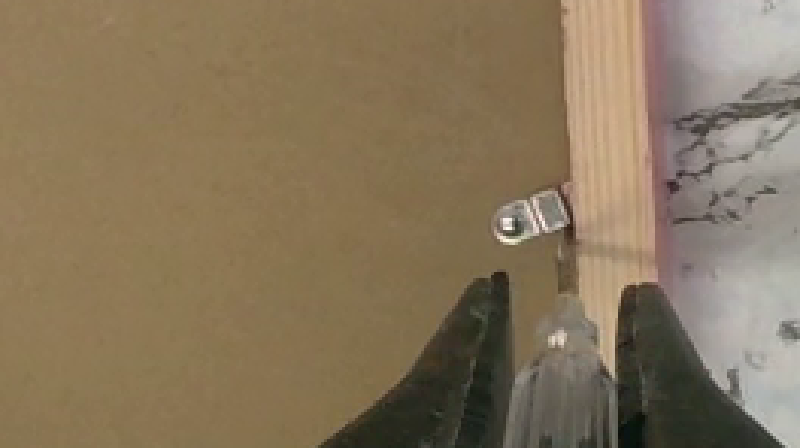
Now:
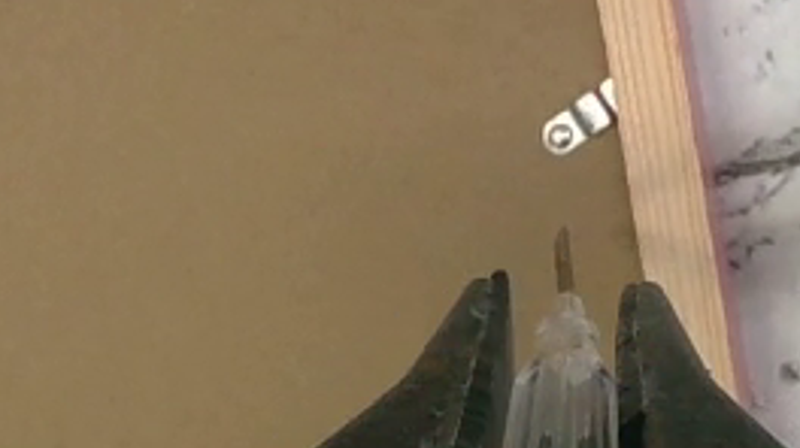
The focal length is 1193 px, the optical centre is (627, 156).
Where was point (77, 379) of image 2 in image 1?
[9, 327]
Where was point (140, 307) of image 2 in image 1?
[76, 251]
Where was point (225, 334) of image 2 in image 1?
[172, 282]
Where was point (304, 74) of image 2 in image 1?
out of view
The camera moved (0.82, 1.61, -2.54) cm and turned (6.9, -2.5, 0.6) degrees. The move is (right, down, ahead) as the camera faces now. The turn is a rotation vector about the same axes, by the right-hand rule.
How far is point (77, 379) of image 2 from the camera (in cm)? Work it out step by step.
In image 1: (9, 327)
Lens distortion: small
Corrected for the turn = (9, 327) rotated by (-6.9, 2.5, -0.6) degrees = (62, 478)
Parallax in y = 478 - 379 = 99 px
Pixels from centre = 478 - 156 = 322 px
Depth = (focal length * move down - pixels from centre * move ahead) / parallax = (1193 * 1.61 - 322 * (-2.54)) / 99 = (1920.73 - (-817.88)) / 99 = 2738.61 / 99 = 27.7 cm
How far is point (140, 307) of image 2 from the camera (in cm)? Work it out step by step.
In image 1: (76, 251)
Lens distortion: small
Corrected for the turn = (76, 251) rotated by (-6.9, 2.5, -0.6) degrees = (131, 400)
Parallax in y = 400 - 307 = 93 px
Pixels from centre = 400 - 156 = 244 px
Depth = (focal length * move down - pixels from centre * move ahead) / parallax = (1193 * 1.61 - 244 * (-2.54)) / 93 = (1920.73 - (-619.76)) / 93 = 2540.49 / 93 = 27.3 cm
